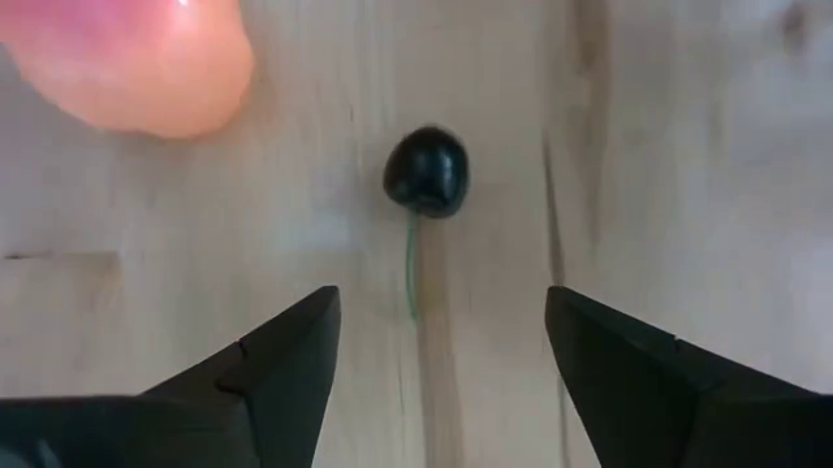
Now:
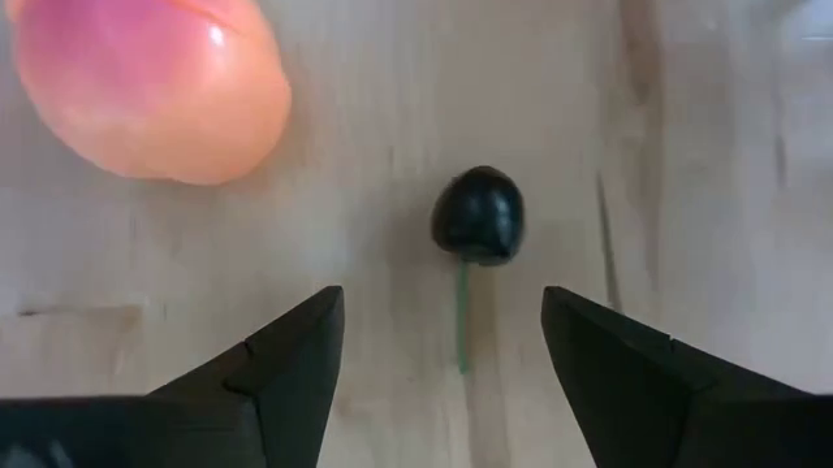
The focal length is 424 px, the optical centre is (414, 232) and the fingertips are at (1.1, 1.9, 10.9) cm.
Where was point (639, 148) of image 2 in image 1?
[584, 116]
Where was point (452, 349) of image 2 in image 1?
[404, 295]
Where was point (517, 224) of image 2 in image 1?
[461, 178]
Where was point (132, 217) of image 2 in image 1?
[111, 170]
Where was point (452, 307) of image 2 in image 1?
[403, 256]
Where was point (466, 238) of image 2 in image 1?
[415, 192]
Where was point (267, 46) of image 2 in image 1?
[230, 7]
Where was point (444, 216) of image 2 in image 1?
[394, 170]
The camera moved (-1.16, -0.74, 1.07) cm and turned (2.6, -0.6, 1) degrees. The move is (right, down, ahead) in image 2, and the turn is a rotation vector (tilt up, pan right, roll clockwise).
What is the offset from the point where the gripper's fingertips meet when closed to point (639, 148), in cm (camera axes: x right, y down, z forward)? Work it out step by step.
Match in image 1: (584, 116)
Lens distortion: small
With the camera's turn undone = (584, 116) rotated by (-2.6, 0.6, -1) degrees = (585, 133)
Disparity in x = 585 − 639 = -54 px
Pixels from centre = 585 − 414 = 171 px
Depth = (focal length × move right − pixels from centre × move ahead) / disparity = (424 × (-1.16) − 171 × 1.07) / (-54) = (-491.84 − 182.97) / (-54) = -674.81 / (-54) = 12.5 cm
Right of the camera = (x − centre x) × depth / focal length = (639 − 414) × 12.5 / 424 = 6.6 cm
Down from the camera = (y − centre y) × depth / focal length = (148 − 232) × 12.5 / 424 = -2.5 cm
From the fingertips = (right, down, depth) − fingertips = (6.6, -2.5, 12.5) − (1.1, 1.9, 10.9) = (5.5, -4.4, 1.6) cm
Between the fingers? no
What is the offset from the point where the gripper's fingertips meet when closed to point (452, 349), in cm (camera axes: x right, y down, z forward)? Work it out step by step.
Match in image 1: (404, 295)
Lens distortion: small
With the camera's turn undone = (404, 295) rotated by (-2.6, 0.6, -1) degrees = (410, 315)
Disparity in x = 410 − 452 = -42 px
Pixels from centre = 410 − 414 = -4 px
Depth = (focal length × move right − pixels from centre × move ahead) / disparity = (424 × (-1.16) − (-4) × 1.07) / (-42) = (-491.84 − (-4.28)) / (-42) = -487.56 / (-42) = 11.6 cm
Right of the camera = (x − centre x) × depth / focal length = (452 − 414) × 11.6 / 424 = 1.0 cm
Down from the camera = (y − centre y) × depth / focal length = (349 − 232) × 11.6 / 424 = 3.2 cm
From the fingertips = (right, down, depth) − fingertips = (1.0, 3.2, 11.6) − (1.1, 1.9, 10.9) = (-0.1, 1.3, 0.7) cm
Between the fingers? maybe
